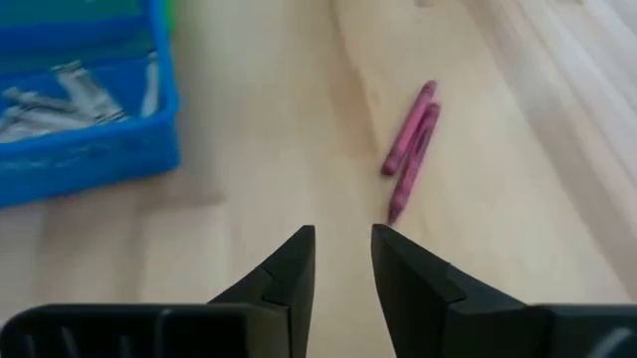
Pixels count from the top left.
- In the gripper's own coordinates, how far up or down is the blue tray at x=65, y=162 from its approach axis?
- Moving 0.014 meters up aligns it.
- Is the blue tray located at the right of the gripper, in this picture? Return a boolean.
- False
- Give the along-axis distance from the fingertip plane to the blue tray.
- Looks like 0.037 meters.
